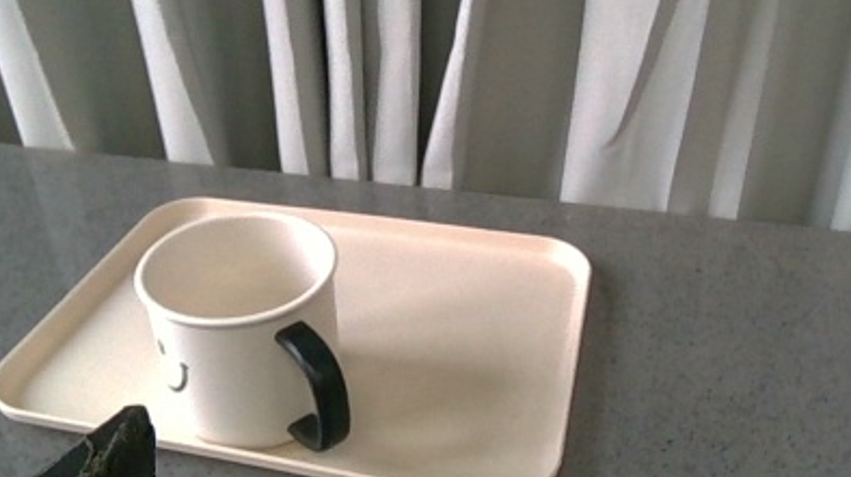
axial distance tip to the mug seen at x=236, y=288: 31.7 centimeters
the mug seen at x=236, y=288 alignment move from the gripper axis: left 12.0 centimeters; down 18.6 centimeters
